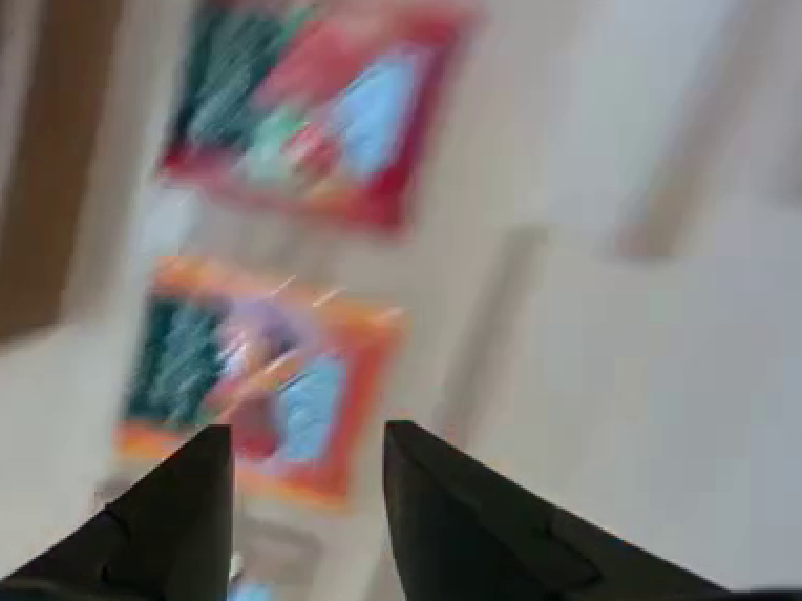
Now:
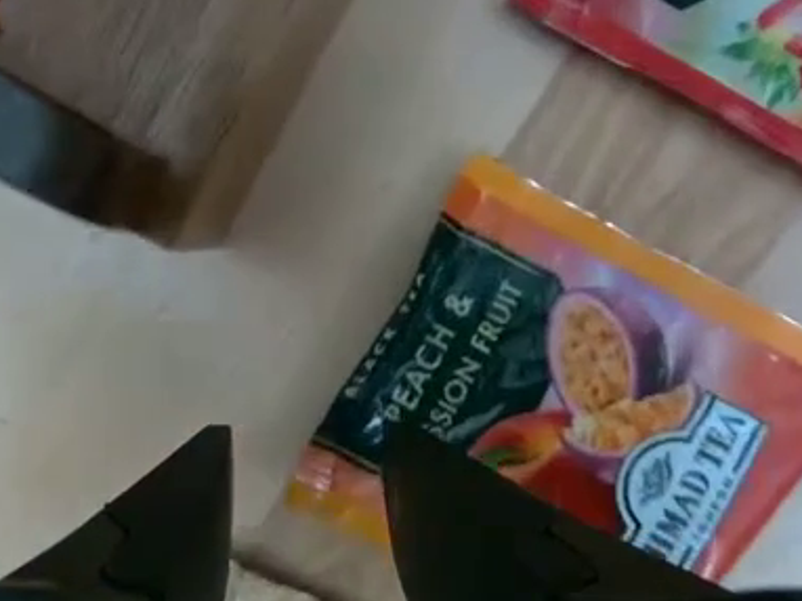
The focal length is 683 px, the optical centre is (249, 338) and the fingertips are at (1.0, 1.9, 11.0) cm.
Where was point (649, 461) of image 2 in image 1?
[288, 395]
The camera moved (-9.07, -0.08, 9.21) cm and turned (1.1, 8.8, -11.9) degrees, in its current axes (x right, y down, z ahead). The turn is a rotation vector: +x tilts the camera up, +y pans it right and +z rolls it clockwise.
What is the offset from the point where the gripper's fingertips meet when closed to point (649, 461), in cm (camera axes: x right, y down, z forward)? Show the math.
Same point in image 1: (288, 395)
Lens distortion: small
Corrected for the turn = (288, 395) rotated by (-1.1, -8.8, 11.9) degrees = (169, 404)
Disparity in x = 169 − 649 = -480 px
Pixels from centre = 169 − 249 = -80 px
Depth = (focal length × move right − pixels from centre × move ahead) / disparity = (683 × (-9.07) − (-80) × 9.21) / (-480) = (-6194.81 − (-736.8)) / (-480) = -5458.01 / (-480) = 11.4 cm
Right of the camera = (x − centre x) × depth / focal length = (649 − 249) × 11.4 / 683 = 6.7 cm
Down from the camera = (y − centre y) × depth / focal length = (461 − 338) × 11.4 / 683 = 2.1 cm
Offset = (right, down, depth) − fingertips = (6.7, 2.1, 11.4) − (1.0, 1.9, 11.0) = (5.7, 0.2, 0.4) cm
Between the fingers? no
